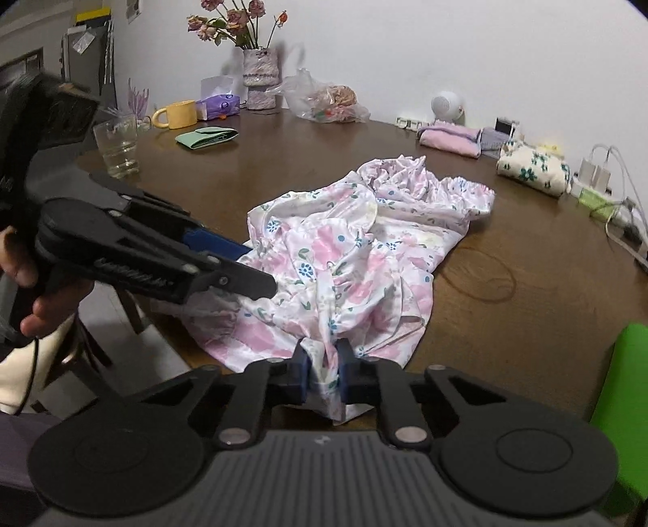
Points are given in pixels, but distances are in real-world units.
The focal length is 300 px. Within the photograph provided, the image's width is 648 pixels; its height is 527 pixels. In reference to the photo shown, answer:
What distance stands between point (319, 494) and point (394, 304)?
0.407 ft

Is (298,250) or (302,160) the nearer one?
(298,250)

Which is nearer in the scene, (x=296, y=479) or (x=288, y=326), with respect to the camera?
(x=296, y=479)

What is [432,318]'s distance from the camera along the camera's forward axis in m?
0.200

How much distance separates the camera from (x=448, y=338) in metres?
0.187

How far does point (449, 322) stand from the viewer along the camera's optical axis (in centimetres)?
19.8

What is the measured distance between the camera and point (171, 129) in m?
0.748

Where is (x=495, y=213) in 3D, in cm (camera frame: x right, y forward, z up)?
(21.8, 34.3, 8.5)

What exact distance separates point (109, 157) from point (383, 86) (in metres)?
0.721

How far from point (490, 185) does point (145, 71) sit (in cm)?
227.2

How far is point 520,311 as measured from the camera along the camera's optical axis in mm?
206

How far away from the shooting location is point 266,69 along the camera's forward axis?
84.8cm

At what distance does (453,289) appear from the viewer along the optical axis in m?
0.222

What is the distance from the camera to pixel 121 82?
1.768 m

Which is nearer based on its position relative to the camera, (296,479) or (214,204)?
(296,479)

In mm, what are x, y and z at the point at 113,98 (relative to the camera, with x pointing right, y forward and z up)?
(-1925, 1870, 1629)

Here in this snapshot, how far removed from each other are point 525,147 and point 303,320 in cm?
55.2
